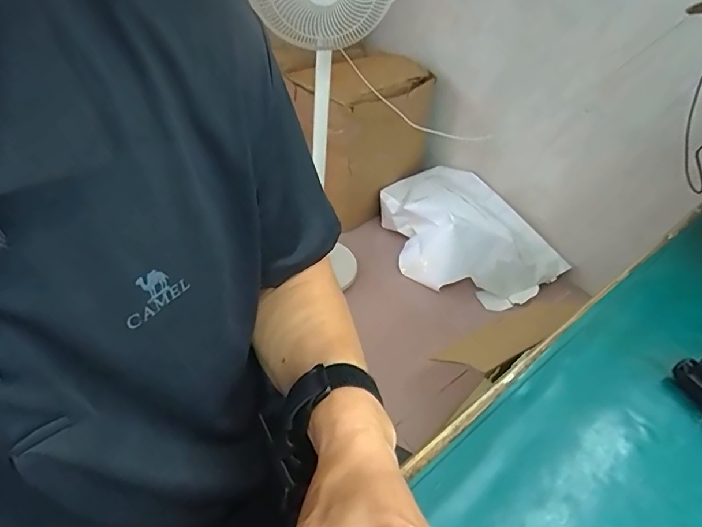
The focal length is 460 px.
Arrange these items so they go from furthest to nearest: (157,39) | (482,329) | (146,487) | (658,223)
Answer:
(482,329) > (658,223) > (146,487) > (157,39)

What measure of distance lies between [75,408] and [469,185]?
1.674m

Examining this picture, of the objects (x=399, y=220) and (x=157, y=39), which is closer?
(x=157, y=39)

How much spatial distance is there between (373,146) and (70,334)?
1492mm

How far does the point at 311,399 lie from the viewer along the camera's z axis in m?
0.309

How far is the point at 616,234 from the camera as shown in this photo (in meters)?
1.523

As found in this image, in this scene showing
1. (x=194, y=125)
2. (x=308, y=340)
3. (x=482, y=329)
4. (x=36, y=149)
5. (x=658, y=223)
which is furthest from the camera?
(x=482, y=329)

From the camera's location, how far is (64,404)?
214 millimetres

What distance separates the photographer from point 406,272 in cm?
162.4

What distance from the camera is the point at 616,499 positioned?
32.9 cm

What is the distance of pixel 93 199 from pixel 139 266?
0.042 meters

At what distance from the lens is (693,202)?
1175 mm

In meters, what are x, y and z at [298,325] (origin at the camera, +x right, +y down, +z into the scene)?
(-0.041, 0.048, 0.357)

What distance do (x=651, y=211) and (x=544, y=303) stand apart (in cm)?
43.6

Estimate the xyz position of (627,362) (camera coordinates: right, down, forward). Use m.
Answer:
(0.259, 0.092, 0.428)

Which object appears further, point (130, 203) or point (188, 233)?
point (188, 233)

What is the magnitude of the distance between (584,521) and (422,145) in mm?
1635

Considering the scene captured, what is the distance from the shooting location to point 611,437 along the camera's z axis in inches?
14.10

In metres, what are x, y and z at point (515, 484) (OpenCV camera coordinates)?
(0.119, 0.159, 0.330)

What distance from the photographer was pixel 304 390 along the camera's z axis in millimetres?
315

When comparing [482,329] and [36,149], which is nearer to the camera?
[36,149]

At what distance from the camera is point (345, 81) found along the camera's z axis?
56.86 inches

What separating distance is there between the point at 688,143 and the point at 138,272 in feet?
4.324
